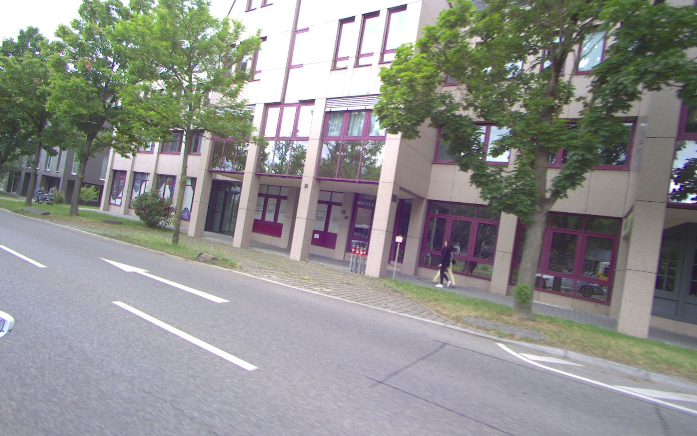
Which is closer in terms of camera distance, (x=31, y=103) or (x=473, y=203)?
(x=473, y=203)

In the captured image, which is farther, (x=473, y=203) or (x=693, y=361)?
(x=473, y=203)

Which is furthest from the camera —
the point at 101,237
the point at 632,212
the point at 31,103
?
the point at 31,103

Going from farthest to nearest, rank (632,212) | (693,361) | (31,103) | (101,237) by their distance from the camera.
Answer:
1. (31,103)
2. (101,237)
3. (632,212)
4. (693,361)

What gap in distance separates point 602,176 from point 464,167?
265 inches

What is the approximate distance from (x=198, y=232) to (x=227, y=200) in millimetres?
5725

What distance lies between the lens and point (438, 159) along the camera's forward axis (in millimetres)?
16474

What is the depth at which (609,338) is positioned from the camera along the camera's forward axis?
7136 mm

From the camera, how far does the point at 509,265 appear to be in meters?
13.5

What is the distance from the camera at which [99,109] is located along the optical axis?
17.0 metres

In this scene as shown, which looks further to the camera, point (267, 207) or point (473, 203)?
point (267, 207)

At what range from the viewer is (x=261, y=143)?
1392cm

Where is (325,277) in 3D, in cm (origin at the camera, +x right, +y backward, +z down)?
(-75, -1108, 147)

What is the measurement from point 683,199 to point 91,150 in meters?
26.1

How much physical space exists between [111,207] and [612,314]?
3643 centimetres

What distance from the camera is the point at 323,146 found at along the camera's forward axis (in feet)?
48.8

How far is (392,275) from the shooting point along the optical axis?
45.6 feet

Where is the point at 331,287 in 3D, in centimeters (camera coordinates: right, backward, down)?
(-47, -916, 147)

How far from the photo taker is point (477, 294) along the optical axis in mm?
12367

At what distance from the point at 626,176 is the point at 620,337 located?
6958 mm

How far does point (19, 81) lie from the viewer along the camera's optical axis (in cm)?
1905

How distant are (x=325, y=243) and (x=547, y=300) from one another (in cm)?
1039

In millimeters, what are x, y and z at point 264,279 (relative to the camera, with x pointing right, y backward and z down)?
(-2150, -8988, 1237)
